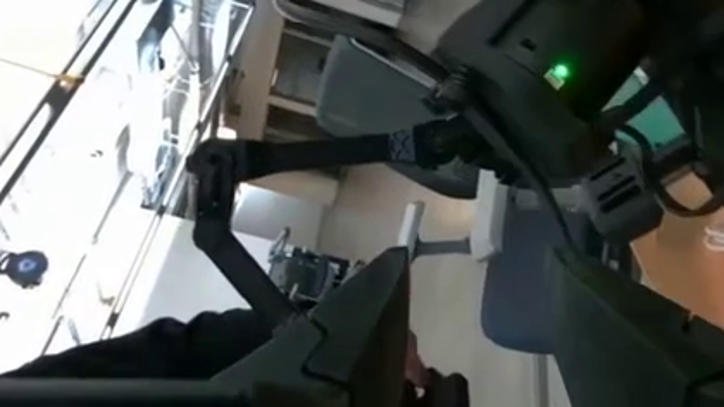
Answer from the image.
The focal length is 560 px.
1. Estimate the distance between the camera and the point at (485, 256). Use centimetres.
91.2 centimetres
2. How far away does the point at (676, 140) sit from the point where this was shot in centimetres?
26.3 centimetres
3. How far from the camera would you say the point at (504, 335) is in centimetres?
127.4 centimetres
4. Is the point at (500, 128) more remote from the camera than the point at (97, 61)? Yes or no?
no
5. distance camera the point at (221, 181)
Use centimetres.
62.6 centimetres
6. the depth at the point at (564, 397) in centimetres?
189.1 centimetres
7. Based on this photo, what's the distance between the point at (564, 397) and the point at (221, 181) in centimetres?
167.8 centimetres
